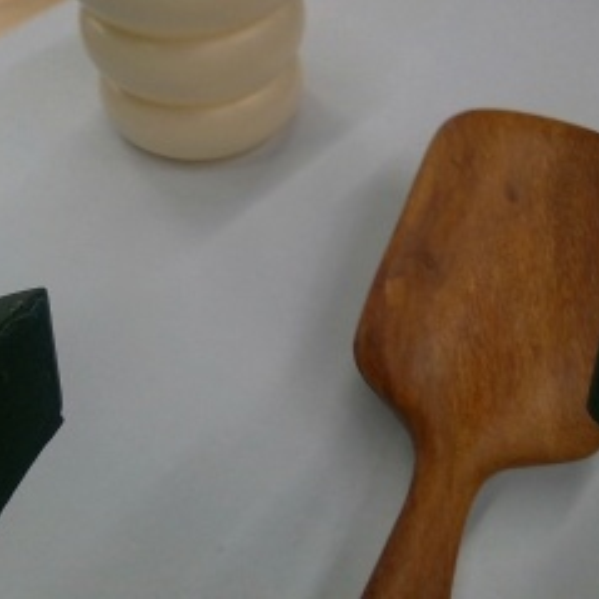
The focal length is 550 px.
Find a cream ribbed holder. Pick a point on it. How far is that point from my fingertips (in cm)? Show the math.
Where the fingertips would meet: pixel (314, 308), depth ≈ 11.2 cm
Cream ribbed holder: pixel (194, 53), depth ≈ 22.5 cm
Ahead = object depth - fingertip depth = 22.5 - 11.2 = 11.3 cm
Right of the fingertips ≈ -4.0 cm
Down from the fingertips ≈ -10.4 cm
Total distance = sqrt(ahead^2 + right^2 + down^2) = sqrt(11.3^2 + (-4.0)^2 + (-10.4)^2) = 15.9 cm
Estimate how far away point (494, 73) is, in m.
0.310
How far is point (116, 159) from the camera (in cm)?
28.1
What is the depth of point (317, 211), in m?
0.257
